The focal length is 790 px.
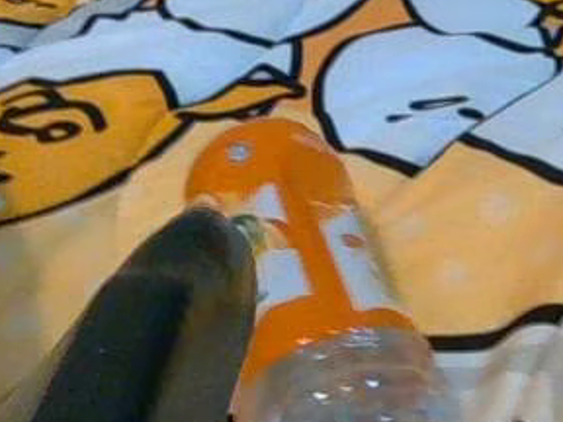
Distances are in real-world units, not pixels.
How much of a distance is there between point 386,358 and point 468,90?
0.618 feet

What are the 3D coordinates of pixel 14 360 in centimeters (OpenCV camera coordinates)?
(-7.5, 4.2, 23.8)

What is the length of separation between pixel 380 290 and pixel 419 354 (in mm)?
23

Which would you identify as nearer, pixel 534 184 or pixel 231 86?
pixel 534 184

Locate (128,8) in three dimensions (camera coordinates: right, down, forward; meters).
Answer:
(-0.084, -0.112, 0.450)

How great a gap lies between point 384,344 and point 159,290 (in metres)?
0.120

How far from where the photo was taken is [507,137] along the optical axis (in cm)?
30.0

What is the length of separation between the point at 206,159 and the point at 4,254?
7.9 centimetres

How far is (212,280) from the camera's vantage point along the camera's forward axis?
0.279ft

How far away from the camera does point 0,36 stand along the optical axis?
1.425ft

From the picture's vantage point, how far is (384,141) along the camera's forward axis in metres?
0.318

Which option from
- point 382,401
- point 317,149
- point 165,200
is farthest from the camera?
point 165,200

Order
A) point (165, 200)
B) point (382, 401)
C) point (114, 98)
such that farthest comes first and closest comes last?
point (114, 98), point (165, 200), point (382, 401)

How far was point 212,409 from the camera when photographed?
0.086 m

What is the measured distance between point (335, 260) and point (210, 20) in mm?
244

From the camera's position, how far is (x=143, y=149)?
33.1 centimetres

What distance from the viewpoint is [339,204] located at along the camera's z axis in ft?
0.766

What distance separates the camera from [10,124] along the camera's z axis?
34.5 centimetres

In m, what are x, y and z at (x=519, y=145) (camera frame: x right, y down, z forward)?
(0.090, -0.025, 0.293)

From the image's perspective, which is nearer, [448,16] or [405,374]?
[405,374]

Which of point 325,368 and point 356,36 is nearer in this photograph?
point 325,368

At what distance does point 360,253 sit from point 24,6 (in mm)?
321

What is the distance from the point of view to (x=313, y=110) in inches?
13.53
